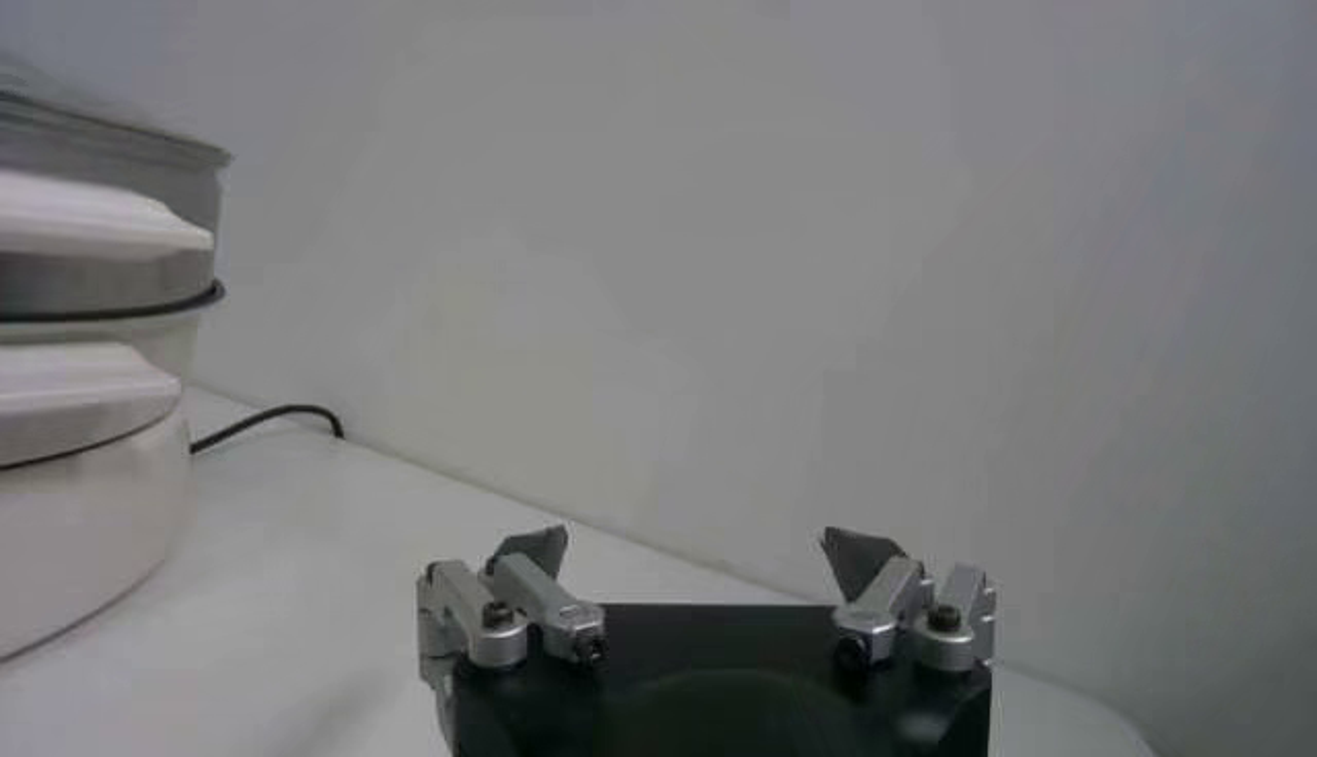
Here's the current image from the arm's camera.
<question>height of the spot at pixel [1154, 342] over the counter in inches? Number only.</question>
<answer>9.4</answer>
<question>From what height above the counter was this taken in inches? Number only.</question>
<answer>8.9</answer>
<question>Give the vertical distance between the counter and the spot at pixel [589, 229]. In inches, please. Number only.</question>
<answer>8.9</answer>
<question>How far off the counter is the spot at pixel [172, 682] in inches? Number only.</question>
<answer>0.0</answer>
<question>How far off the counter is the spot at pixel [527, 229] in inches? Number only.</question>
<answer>8.4</answer>
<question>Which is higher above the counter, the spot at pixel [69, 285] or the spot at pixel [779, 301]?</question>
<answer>spot at pixel [779, 301]</answer>
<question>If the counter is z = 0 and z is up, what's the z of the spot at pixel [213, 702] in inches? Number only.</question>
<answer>0.0</answer>
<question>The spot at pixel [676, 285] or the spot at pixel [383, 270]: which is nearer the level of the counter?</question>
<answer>spot at pixel [383, 270]</answer>
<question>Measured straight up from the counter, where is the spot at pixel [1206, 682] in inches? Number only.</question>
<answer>1.4</answer>
